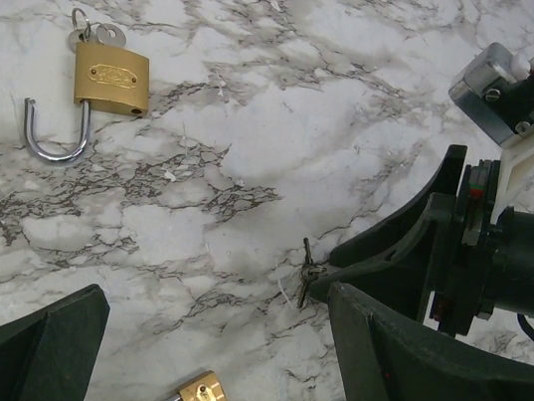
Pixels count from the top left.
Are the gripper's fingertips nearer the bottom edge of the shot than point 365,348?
no

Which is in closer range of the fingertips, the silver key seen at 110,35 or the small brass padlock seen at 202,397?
the small brass padlock

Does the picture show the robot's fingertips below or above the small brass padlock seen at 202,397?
above

